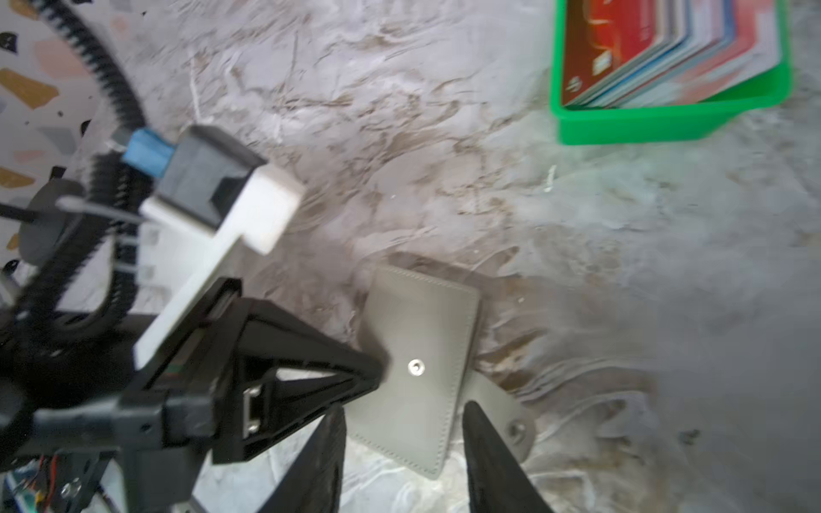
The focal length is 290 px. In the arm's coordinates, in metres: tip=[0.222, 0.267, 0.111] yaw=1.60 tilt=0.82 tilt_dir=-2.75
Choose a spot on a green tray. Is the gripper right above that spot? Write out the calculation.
Green tray: at (677, 122)
Spot straight below the gripper: (451, 385)
Gap right in the picture: about 0.126 m
Gap up in the picture: about 0.123 m
Picture right, in the arm's axes = (cos(yaw), sin(yaw)) = (cos(1.60), sin(1.60)) = (-0.029, 1.000)
Picture up, in the arm's axes = (-sin(yaw), cos(yaw)) = (-1.000, -0.029)
Move = gap right * picture right + gap up * picture up = 0.126 * (-0.029, 1.000) + 0.123 * (-1.000, -0.029) = (-0.127, 0.122) m
Goal = tip + move = (0.222, 0.267) + (-0.127, 0.122) = (0.095, 0.389) m
Distance to move = sqrt((-0.127)^2 + 0.122^2) = 0.176 m
Lined up (within 0.02 m)? 0.176 >= 0.02, so no
